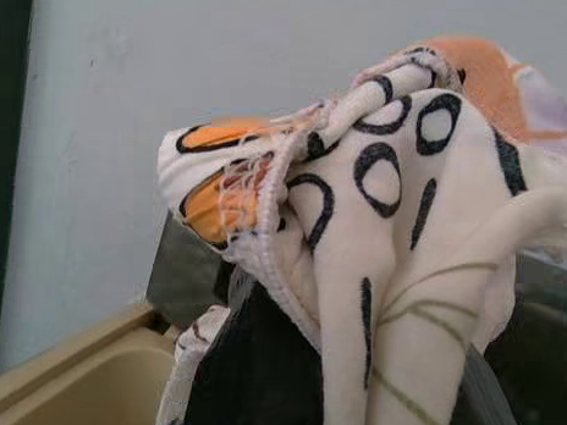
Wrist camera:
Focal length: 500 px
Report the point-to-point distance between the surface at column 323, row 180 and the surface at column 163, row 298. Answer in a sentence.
The distance is about 0.339m.

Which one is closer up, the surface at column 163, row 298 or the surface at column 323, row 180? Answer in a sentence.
The surface at column 323, row 180 is nearer.

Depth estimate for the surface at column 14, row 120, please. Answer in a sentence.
Its depth is about 0.605m.

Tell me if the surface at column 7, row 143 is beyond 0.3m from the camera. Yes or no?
Yes

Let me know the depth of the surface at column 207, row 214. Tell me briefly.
About 0.069m.

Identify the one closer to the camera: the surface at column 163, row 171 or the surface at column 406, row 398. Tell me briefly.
The surface at column 406, row 398.

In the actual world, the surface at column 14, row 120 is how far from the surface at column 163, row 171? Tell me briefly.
Estimated: 0.617m.

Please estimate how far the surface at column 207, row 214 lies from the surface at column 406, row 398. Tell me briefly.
Roughly 0.035m in a straight line.

